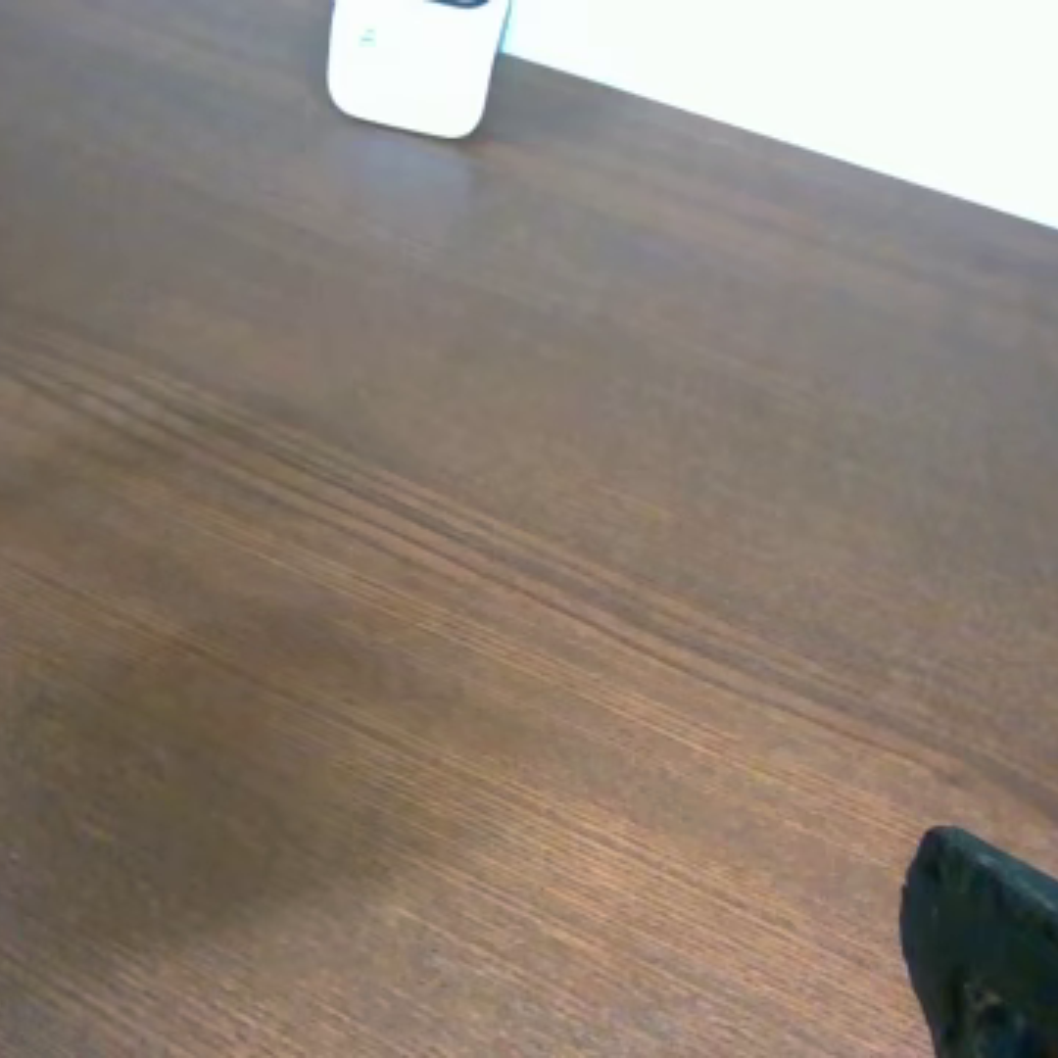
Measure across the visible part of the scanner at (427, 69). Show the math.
Physical size ≈ 9.3 cm
Edge pixels: (327, 69), (492, 69)
Apparent size = 492 - 327 = 165 px
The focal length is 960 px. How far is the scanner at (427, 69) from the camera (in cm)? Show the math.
Distance from the camera = focal length · physical size / apparent size = 960 · 9.3 / 165 = 54.1 cm
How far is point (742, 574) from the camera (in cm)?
36.6
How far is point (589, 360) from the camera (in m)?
0.439
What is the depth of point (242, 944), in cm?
25.8
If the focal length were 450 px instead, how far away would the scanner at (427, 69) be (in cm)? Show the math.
Distance from the camera = focal length · physical size / apparent size = 450 · 9.3 / 165 = 25.4 cm
